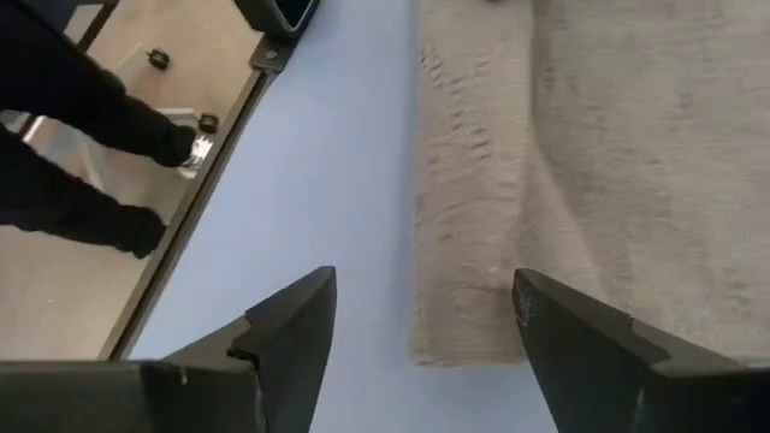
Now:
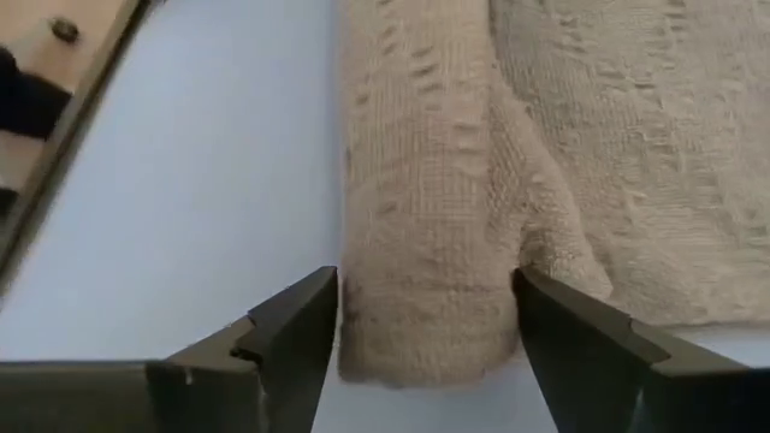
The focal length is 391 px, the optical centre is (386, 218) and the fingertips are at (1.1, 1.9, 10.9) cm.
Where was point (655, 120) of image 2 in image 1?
[658, 190]
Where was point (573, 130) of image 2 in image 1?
[591, 193]
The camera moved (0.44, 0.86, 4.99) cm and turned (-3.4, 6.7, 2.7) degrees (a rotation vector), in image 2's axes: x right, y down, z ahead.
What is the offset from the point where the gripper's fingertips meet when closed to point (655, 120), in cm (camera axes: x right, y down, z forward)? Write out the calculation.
Same point in image 1: (658, 190)
Lens distortion: small
Corrected for the turn = (658, 190) rotated by (3.4, -6.7, -2.7) degrees = (595, 158)
Shift in x = 595 - 655 = -60 px
Pixels from centre = 595 - 386 = 209 px
Depth = (focal length * move right - pixels from centre * move ahead) / shift = (391 * 0.44 - 209 * 4.99) / (-60) = (172.04 - 1042.91) / (-60) = -870.87 / (-60) = 14.5 cm
Right of the camera = (x - centre x) * depth / focal length = (655 - 386) * 14.5 / 391 = 10.0 cm
Down from the camera = (y - centre y) * depth / focal length = (120 - 218) * 14.5 / 391 = -3.6 cm
From the fingertips = (right, down, depth) - fingertips = (10.0, -3.6, 14.5) - (1.1, 1.9, 10.9) = (8.9, -5.5, 3.6) cm
Is that point where the fingertips would close? no
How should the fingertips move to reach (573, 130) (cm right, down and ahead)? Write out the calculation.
Same point in image 1: (591, 193)
Lens distortion: small
Corrected for the turn = (591, 193) rotated by (3.4, -6.7, -2.7) degrees = (535, 163)
Shift in x = 535 - 573 = -38 px
Pixels from centre = 535 - 386 = 149 px
Depth = (focal length * move right - pixels from centre * move ahead) / shift = (391 * 0.44 - 149 * 4.99) / (-38) = (172.04 - 743.51) / (-38) = -571.47 / (-38) = 15.0 cm
Right of the camera = (x - centre x) * depth / focal length = (573 - 386) * 15.0 / 391 = 7.2 cm
Down from the camera = (y - centre y) * depth / focal length = (130 - 218) * 15.0 / 391 = -3.4 cm
From the fingertips = (right, down, depth) - fingertips = (7.2, -3.4, 15.0) - (1.1, 1.9, 10.9) = (6.1, -5.3, 4.1) cm
Is that point where the fingertips would close? no
